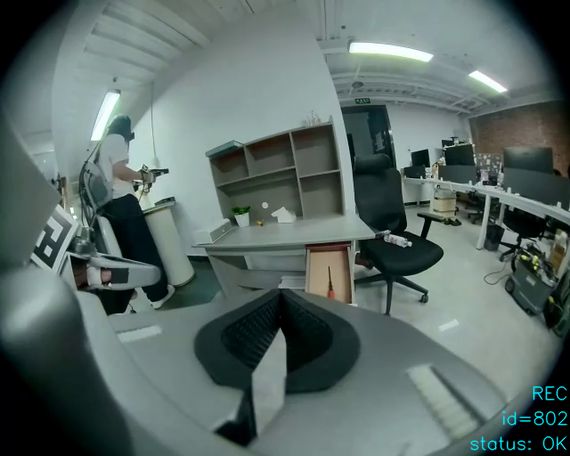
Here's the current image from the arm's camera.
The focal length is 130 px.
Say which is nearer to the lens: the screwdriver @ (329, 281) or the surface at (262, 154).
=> the screwdriver @ (329, 281)
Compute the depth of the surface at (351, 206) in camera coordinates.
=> 87.8 cm
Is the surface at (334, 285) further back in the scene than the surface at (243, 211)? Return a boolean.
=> false
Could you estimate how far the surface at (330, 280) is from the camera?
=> 55.8 cm
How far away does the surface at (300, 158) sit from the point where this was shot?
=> 86.5 cm
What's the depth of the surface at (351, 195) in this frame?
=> 85.6 cm
